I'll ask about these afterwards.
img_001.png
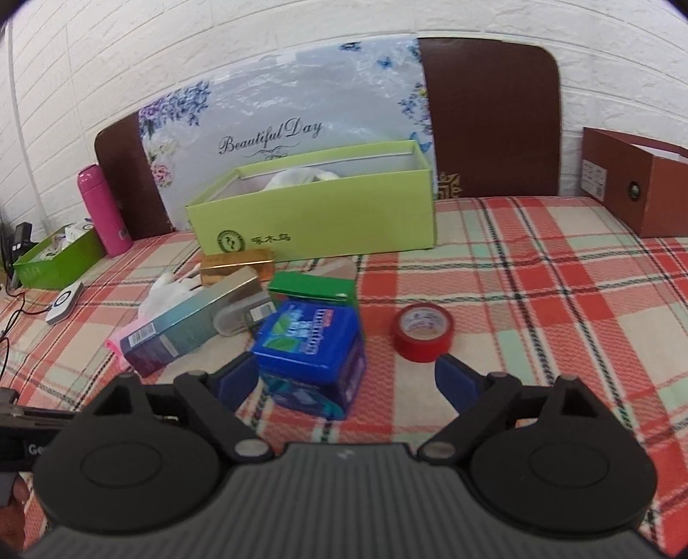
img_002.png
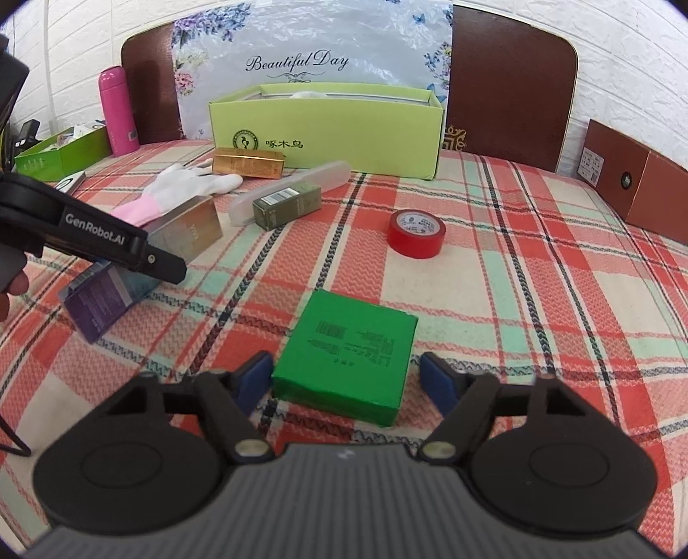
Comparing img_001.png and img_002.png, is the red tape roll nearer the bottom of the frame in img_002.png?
no
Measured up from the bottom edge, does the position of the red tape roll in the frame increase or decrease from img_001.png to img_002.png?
increase
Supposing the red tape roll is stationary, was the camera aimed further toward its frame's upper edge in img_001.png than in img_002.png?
yes
